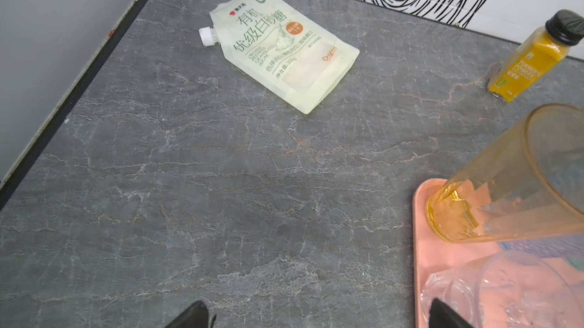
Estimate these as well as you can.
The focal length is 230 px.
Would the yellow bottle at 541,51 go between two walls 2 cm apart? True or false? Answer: false
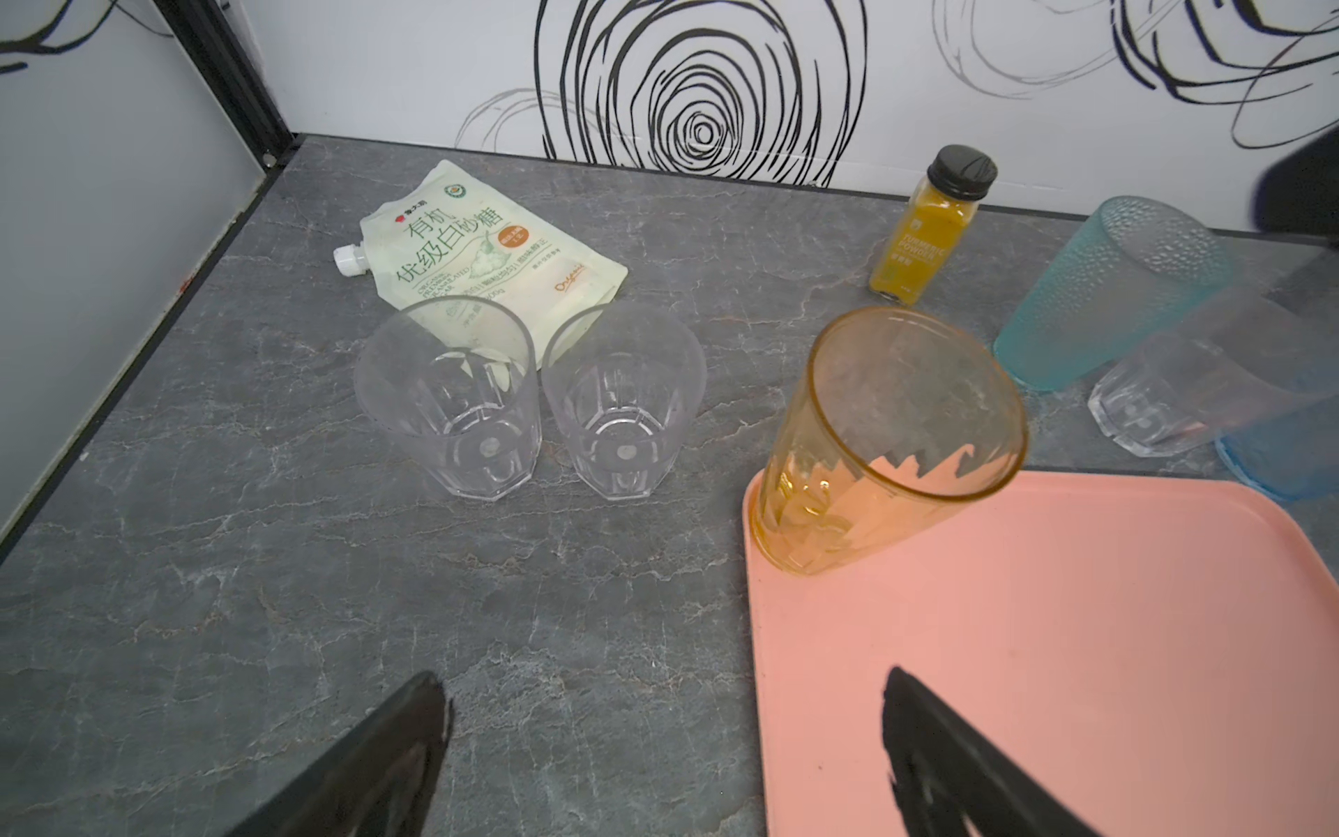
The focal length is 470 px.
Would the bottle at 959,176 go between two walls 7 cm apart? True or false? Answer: true
